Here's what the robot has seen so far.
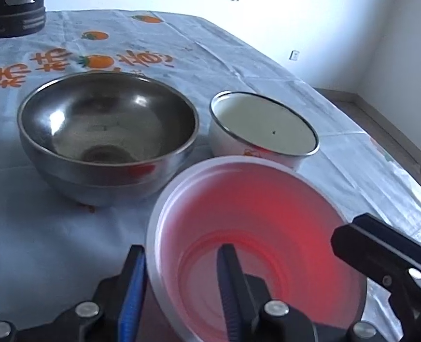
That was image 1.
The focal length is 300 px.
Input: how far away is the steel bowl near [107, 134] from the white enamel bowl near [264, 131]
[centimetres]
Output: 16.7
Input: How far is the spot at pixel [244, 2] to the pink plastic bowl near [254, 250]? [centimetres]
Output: 220.3
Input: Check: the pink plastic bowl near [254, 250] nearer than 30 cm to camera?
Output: Yep
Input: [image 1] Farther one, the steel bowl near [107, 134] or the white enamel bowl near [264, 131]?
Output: white enamel bowl
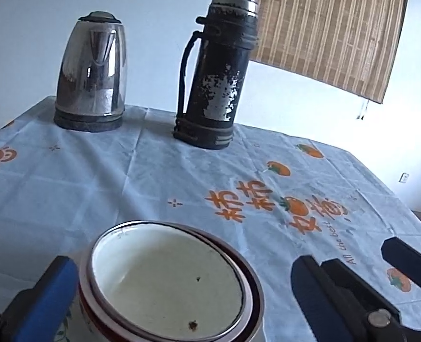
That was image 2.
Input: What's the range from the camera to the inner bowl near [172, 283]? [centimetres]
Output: 21.4
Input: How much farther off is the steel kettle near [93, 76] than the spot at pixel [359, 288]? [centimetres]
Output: 41.7
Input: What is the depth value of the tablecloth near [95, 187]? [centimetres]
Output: 39.9
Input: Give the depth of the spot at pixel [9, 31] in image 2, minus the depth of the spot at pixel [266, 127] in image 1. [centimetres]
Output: 121.2
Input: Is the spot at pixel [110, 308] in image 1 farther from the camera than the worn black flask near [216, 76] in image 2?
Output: Nope
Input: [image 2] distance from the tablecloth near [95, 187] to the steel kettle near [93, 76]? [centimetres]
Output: 26.5
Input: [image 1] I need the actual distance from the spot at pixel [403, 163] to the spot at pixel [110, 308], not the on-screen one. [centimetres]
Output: 296.9
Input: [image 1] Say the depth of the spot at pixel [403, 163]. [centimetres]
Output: 237.5
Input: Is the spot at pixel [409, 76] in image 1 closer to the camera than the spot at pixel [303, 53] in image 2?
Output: Nope
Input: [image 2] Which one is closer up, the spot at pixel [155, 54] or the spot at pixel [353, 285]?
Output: spot at pixel [353, 285]
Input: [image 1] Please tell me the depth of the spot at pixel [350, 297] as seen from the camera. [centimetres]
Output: 13.3
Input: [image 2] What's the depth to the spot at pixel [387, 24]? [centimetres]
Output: 171.6
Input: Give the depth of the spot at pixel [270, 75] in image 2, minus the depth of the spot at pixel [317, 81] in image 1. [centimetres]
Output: -90.8
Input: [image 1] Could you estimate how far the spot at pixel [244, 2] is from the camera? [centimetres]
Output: 193.9
